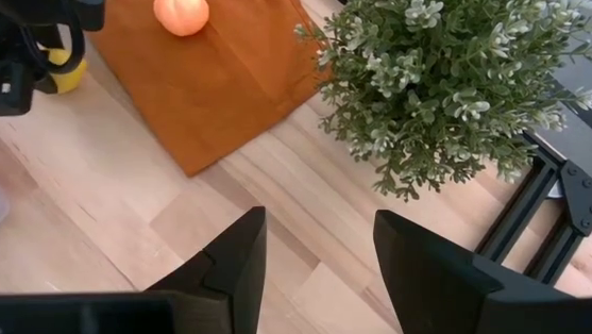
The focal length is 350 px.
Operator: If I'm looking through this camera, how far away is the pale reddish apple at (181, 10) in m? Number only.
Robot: 0.349
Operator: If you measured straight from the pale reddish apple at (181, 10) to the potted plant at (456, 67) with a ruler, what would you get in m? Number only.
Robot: 0.275
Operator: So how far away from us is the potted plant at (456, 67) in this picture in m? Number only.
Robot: 0.211
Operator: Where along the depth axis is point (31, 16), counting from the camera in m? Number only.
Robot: 0.183
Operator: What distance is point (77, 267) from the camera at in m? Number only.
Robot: 0.319
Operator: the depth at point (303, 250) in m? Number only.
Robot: 0.353
